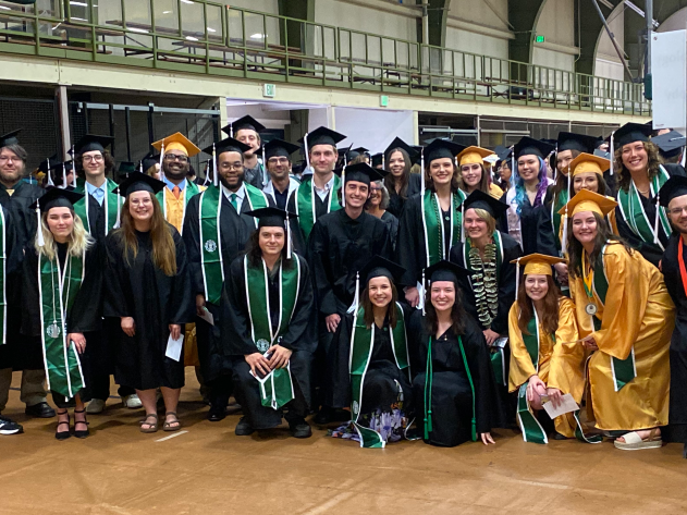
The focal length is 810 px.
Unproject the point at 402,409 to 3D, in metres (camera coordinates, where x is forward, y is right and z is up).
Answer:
(5.13, 0.37, -0.96)

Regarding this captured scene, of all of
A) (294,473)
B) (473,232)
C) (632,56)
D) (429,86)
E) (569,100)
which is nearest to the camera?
(294,473)

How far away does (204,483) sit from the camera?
14.3 ft

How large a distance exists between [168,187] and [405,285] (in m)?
2.08

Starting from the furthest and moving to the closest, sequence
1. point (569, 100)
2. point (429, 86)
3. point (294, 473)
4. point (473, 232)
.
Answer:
point (569, 100)
point (429, 86)
point (473, 232)
point (294, 473)

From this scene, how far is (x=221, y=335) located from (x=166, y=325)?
1.26 ft

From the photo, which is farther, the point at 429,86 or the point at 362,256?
the point at 429,86

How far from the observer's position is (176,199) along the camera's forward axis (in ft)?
21.0

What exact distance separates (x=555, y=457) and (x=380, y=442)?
3.42 ft

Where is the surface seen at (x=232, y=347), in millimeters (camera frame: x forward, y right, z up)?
(5402, -737, -600)

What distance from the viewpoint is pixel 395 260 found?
595 cm

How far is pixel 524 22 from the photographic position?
84.8 feet

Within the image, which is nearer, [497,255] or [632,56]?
[497,255]

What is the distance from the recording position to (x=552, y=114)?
25532mm

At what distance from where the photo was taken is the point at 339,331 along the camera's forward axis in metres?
5.41

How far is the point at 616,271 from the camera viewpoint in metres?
4.77

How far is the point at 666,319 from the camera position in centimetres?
482

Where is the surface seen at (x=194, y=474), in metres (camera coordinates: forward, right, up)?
(4.54, -0.83, -1.21)

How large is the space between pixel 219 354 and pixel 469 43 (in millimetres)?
20037

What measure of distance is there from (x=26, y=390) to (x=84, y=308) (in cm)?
107

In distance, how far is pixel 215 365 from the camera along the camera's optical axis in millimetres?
5786

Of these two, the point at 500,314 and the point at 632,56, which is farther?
the point at 632,56

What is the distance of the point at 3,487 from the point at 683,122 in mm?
4673
